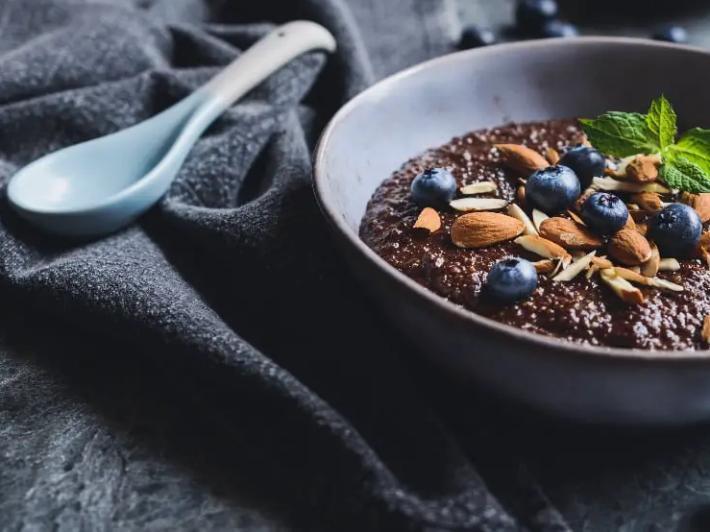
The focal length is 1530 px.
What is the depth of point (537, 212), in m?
0.375
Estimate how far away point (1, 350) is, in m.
0.375
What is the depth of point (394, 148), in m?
0.411
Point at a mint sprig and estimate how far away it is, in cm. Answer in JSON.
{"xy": [679, 155], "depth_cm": 38.6}
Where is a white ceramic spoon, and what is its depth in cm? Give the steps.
Position in the image: (146, 148)
Opposite edges: (31, 222), (323, 28)
Size in the image = √((323 - 31)² + (222 - 28)²) = 351 px
Physical size ≈ 9.5 cm
Distance from the camera = focal length · physical size / size in the image = 1530 · 9.5 / 351 = 41.4 cm
